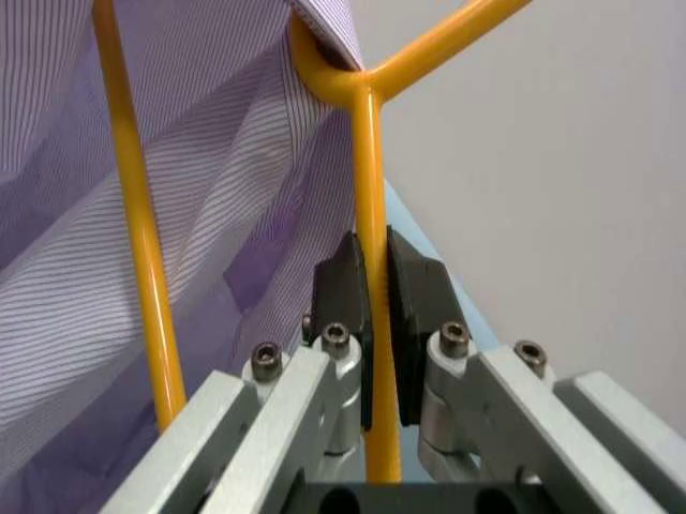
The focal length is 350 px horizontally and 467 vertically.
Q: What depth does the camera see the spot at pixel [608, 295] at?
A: 19.9 inches.
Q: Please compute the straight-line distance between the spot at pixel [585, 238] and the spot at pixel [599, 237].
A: 0.7 inches.
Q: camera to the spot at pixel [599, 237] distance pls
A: 19.9 inches.
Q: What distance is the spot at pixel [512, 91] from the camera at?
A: 21.1 inches.
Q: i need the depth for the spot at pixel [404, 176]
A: 23.7 inches.
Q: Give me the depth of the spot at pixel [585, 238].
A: 20.1 inches.
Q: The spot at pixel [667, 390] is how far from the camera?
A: 19.3 inches.
